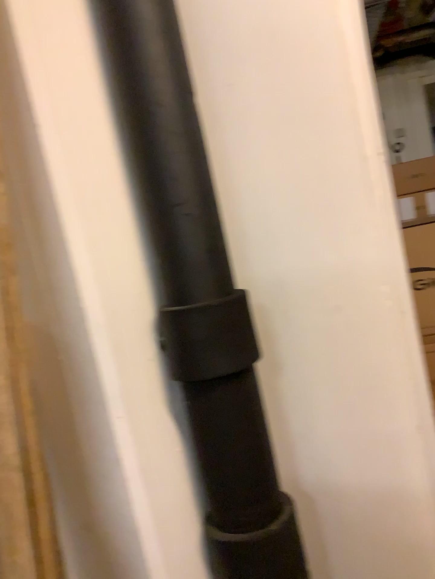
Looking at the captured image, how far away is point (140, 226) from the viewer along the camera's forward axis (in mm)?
1003

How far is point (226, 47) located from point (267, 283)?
55cm

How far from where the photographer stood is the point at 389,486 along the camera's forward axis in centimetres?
114

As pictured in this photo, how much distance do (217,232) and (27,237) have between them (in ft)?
1.22

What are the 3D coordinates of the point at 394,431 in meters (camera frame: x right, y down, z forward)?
(0.40, 0.34, 1.10)

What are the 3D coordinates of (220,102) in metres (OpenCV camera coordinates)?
(0.01, -0.42, 1.13)

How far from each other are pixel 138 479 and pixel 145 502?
47 millimetres

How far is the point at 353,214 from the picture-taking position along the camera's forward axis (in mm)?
1036

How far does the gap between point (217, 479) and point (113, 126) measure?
29.6 inches

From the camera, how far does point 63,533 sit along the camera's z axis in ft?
3.49

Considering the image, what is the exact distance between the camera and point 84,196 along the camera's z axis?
90cm

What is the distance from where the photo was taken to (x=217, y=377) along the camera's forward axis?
0.95 metres

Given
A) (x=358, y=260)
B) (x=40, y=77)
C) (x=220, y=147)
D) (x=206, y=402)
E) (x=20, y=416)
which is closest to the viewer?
(x=20, y=416)

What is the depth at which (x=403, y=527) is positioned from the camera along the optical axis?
1148 millimetres

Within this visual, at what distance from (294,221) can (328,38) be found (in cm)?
38

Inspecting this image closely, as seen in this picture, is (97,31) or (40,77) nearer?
(40,77)

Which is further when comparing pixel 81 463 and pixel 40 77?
pixel 81 463

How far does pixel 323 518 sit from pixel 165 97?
1086 mm

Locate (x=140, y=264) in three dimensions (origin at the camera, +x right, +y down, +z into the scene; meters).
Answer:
(-0.16, -0.04, 1.02)

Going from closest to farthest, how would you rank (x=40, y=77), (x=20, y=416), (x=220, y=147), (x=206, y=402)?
1. (x=20, y=416)
2. (x=40, y=77)
3. (x=206, y=402)
4. (x=220, y=147)

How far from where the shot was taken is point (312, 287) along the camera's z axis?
112 cm

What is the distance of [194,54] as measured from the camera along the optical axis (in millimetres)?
1123

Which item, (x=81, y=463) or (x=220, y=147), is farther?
(x=220, y=147)
